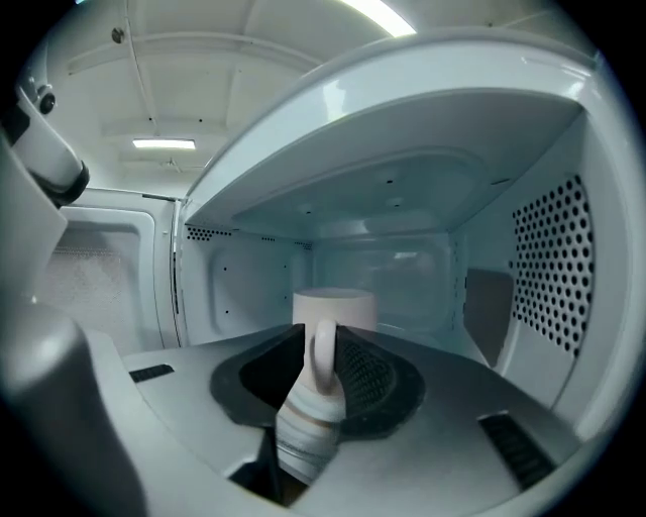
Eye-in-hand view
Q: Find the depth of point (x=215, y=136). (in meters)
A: Its depth is about 1.905 meters.
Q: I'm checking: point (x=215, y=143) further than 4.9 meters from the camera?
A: Nope
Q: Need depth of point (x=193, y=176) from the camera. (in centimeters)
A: 265.4 centimeters from the camera.
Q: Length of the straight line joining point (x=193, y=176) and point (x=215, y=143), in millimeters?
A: Just about 1091 millimeters.
